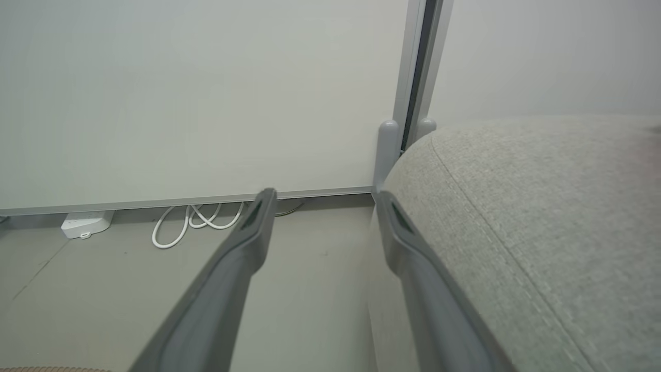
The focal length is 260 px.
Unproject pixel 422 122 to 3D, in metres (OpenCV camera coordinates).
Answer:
(0.190, -0.124, 0.510)

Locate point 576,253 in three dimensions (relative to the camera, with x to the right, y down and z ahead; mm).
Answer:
(112, 32, 109)

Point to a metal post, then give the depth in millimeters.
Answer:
(408,77), 458 millimeters

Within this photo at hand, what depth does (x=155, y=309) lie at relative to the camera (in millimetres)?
435

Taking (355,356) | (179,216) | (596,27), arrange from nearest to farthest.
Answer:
1. (355,356)
2. (596,27)
3. (179,216)

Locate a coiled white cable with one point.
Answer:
[191,222]

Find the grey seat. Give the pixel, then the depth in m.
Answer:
[542,206], 0.134 m

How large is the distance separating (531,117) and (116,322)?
66.3 centimetres

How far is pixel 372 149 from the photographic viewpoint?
53.7cm

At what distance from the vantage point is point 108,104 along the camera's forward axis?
42.5 centimetres

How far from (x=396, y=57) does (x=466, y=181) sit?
339 millimetres

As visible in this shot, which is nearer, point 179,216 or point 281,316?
point 281,316

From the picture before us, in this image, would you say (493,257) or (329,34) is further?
(329,34)

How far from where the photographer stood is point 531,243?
0.122 m

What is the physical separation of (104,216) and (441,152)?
2.439 feet

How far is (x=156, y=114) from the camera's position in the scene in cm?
44.5

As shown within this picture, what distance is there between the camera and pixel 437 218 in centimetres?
17.2

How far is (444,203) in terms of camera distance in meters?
0.174

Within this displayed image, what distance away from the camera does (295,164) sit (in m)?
0.536

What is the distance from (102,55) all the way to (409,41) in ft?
1.626
